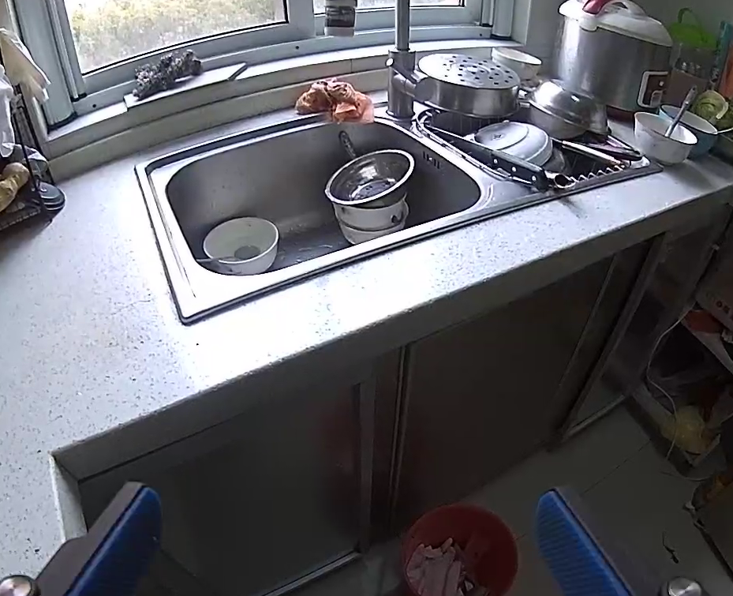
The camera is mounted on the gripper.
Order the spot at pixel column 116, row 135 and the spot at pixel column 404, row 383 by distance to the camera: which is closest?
The spot at pixel column 404, row 383.
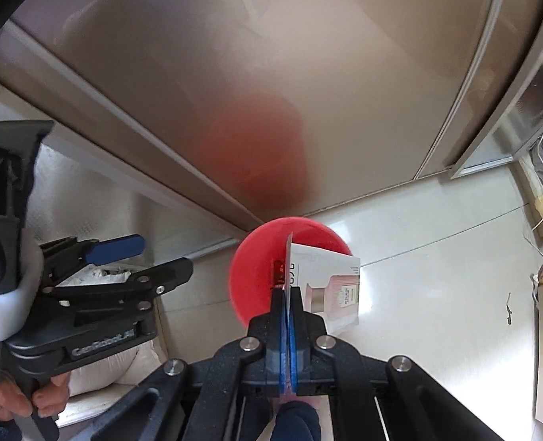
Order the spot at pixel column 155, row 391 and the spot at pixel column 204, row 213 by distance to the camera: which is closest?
The spot at pixel column 155, row 391.
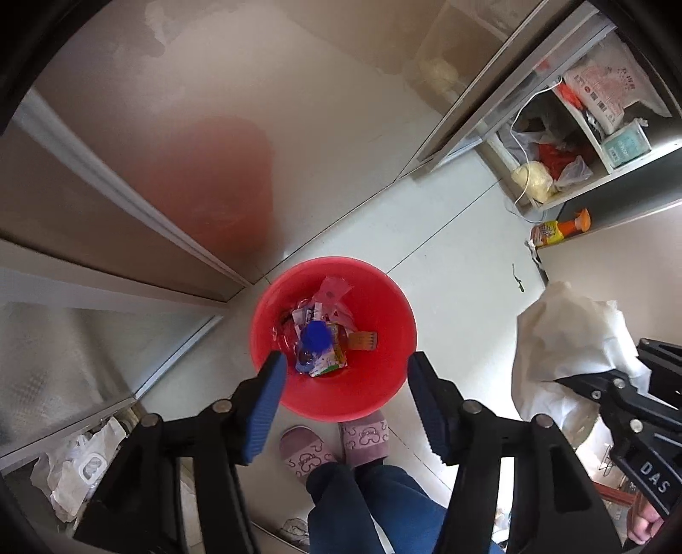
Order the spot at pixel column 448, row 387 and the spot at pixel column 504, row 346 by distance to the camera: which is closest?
The spot at pixel column 448, row 387.
